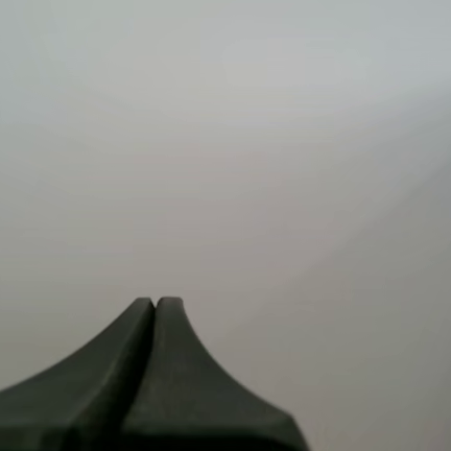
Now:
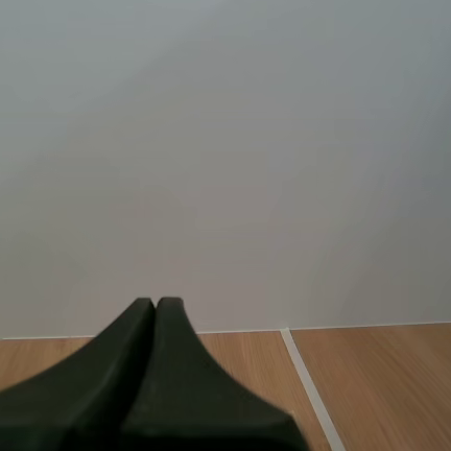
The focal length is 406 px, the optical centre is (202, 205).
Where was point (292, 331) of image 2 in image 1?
out of view
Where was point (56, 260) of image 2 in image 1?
out of view
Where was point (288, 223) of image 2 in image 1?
out of view
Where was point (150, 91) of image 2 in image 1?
hidden
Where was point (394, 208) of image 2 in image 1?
out of view
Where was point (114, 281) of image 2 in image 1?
out of view
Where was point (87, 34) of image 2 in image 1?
hidden
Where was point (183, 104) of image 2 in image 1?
hidden
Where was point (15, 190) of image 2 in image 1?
out of view
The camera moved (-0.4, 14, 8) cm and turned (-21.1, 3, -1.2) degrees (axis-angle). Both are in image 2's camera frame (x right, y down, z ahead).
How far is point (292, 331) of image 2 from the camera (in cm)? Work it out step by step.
In image 1: out of view, so can't triangulate
Depth by eye ≈ 50.7 cm
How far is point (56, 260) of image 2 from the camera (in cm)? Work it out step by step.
In image 1: out of view, so can't triangulate
Depth by eye ≈ 45.9 cm
